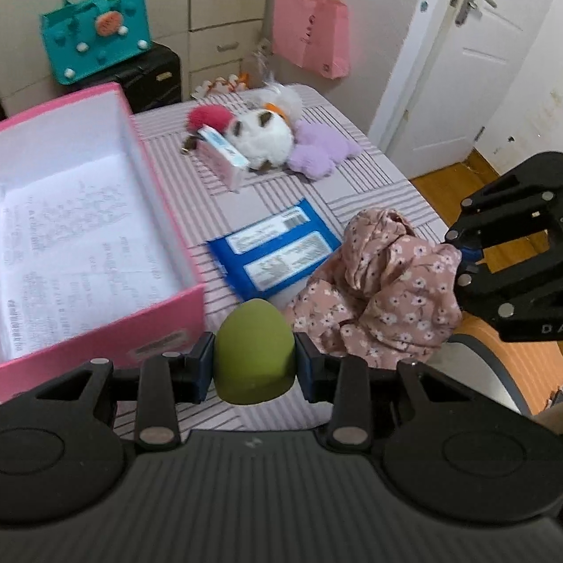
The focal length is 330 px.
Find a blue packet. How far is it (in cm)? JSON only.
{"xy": [277, 251], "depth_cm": 33.3}
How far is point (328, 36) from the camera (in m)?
0.821
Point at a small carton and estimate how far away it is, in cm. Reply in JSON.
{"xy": [224, 156], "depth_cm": 36.2}
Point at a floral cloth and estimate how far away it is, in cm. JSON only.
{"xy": [381, 282], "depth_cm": 14.2}
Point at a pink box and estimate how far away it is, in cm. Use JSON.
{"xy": [169, 331], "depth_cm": 23.3}
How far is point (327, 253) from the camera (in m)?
0.337
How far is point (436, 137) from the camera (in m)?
1.176
